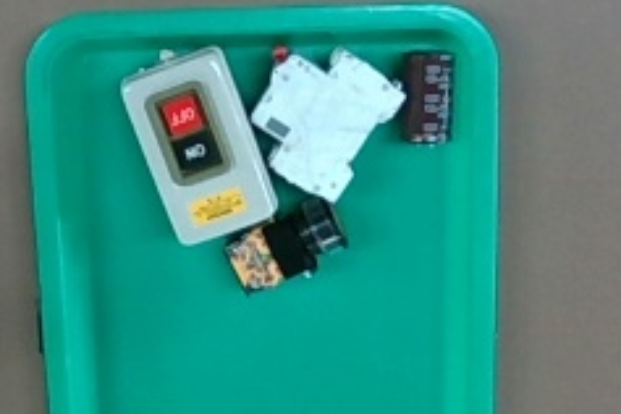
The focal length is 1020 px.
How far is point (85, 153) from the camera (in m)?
0.592
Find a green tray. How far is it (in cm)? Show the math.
Pixel: (315, 412)
Edges: (40, 286), (496, 273)
Size in the image = √((496 − 40)² + (286 − 273)²) = 456 px
Real size ≈ 26.5 cm
Depth = focal length × real size / size in the image = 1020 × 26.5 / 456 = 59.3 cm
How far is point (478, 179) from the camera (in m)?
0.580
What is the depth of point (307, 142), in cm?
55.7
